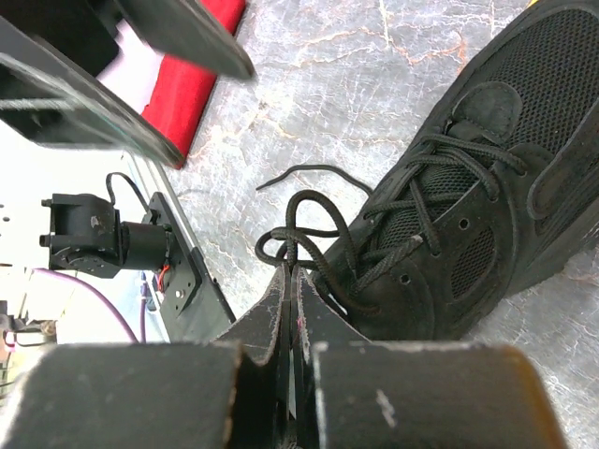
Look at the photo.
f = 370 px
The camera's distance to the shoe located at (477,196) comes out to fourteen centimetres.
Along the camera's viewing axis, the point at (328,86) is thirty-three centimetres out.
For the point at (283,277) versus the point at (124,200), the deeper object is the point at (124,200).
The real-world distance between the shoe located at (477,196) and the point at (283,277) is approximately eight centimetres.
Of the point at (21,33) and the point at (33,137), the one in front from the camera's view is the point at (21,33).
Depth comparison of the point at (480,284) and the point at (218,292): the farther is the point at (218,292).
